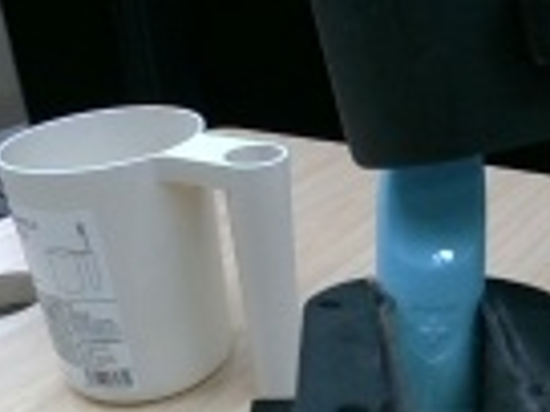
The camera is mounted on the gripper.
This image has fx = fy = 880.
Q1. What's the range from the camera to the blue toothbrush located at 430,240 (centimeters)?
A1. 9.1

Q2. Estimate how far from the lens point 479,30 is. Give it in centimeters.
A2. 8.5

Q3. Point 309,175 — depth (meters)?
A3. 0.550

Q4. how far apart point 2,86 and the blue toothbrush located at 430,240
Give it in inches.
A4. 69.8

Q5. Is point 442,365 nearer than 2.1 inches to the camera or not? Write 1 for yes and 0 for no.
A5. 0

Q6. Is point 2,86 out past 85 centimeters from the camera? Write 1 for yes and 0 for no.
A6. 1

